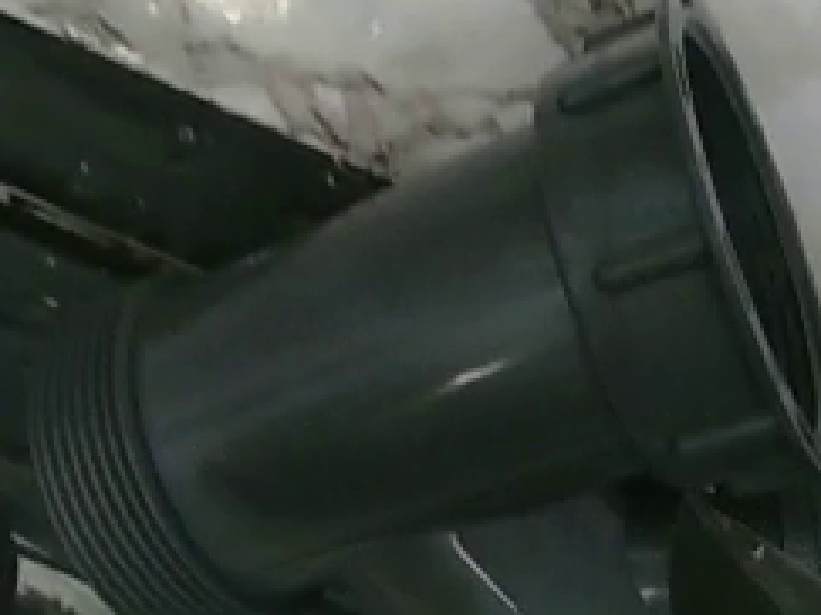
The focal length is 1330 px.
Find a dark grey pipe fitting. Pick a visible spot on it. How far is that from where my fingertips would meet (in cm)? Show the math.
Where the fingertips would meet: pixel (340, 544), depth ≈ 14.9 cm
Dark grey pipe fitting: pixel (576, 309), depth ≈ 15.8 cm
Forward = object depth - fingertip depth = 15.8 - 14.9 = 0.9 cm
Right of the fingertips ≈ 2.8 cm
Down from the fingertips ≈ -2.7 cm
Total distance = sqrt(forward^2 + right^2 + down^2) = sqrt(0.9^2 + 2.8^2 + (-2.7)^2) = 4.0 cm
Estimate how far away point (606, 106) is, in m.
0.161
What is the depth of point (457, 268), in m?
0.166
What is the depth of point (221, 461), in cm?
18.0
